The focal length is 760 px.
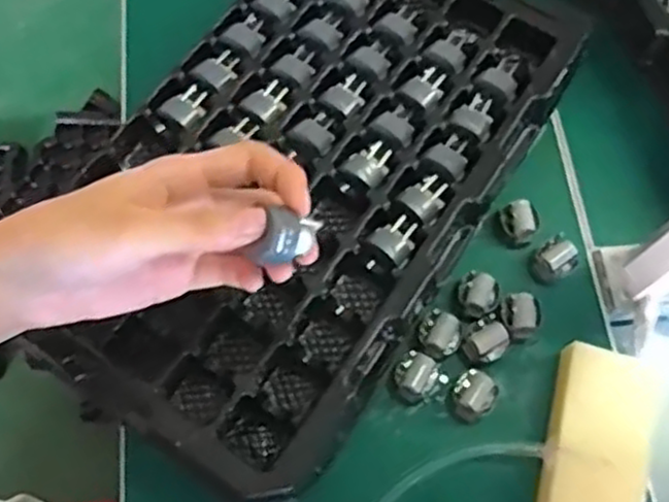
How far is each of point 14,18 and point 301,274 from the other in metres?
1.327

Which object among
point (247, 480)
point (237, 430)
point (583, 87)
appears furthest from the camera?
point (583, 87)

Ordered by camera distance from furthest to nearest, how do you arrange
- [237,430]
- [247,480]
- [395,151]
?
1. [395,151]
2. [237,430]
3. [247,480]

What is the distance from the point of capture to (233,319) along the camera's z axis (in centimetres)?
41.4

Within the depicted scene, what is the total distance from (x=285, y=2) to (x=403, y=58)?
0.283 ft

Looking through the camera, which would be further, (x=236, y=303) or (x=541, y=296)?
(x=541, y=296)

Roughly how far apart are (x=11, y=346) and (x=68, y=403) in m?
0.132

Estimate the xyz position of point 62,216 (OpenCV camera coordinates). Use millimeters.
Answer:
(-110, -14, 300)

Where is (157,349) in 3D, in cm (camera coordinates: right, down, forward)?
(-9.6, 5.4, 41.0)

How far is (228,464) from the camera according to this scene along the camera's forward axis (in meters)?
0.369

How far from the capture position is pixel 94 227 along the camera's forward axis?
29.6 centimetres

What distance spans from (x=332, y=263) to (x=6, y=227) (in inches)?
6.90

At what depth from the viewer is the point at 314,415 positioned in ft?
1.254

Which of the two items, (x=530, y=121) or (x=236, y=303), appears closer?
(x=236, y=303)

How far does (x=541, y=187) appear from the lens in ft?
1.632

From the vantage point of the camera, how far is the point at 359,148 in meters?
0.455

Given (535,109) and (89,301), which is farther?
(535,109)

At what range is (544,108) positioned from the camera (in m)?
0.476

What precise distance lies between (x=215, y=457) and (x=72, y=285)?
11.6 centimetres

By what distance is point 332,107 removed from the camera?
46.4 centimetres

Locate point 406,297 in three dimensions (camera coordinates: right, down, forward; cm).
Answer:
(3.9, 2.5, 40.9)

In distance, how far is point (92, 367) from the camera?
1.333 ft

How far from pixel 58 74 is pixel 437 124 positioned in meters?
1.157
